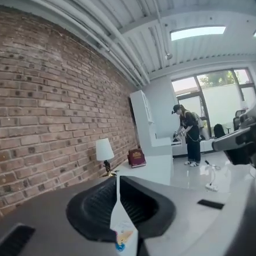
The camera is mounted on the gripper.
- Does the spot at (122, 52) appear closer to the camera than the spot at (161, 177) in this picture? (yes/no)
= No
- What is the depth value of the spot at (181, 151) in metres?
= 2.49
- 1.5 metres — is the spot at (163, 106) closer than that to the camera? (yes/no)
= No
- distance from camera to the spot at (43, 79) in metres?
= 0.41
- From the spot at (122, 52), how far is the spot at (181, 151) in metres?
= 2.94
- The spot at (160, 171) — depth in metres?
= 0.72
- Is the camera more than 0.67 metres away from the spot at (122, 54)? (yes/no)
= Yes
